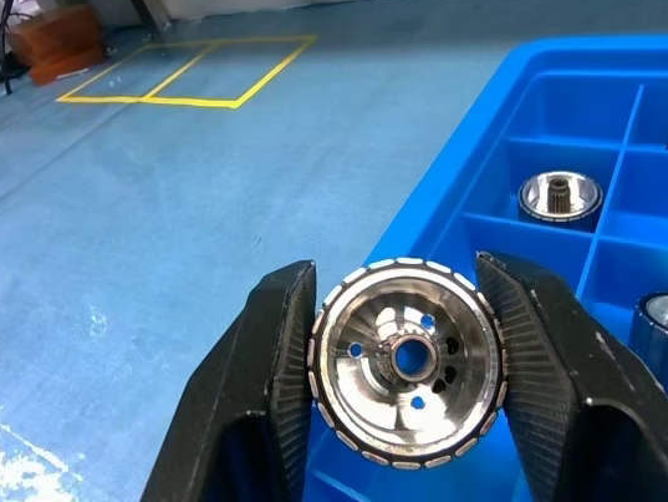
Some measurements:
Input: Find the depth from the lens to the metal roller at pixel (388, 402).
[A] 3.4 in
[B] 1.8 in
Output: A
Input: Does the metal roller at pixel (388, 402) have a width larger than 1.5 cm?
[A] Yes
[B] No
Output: A
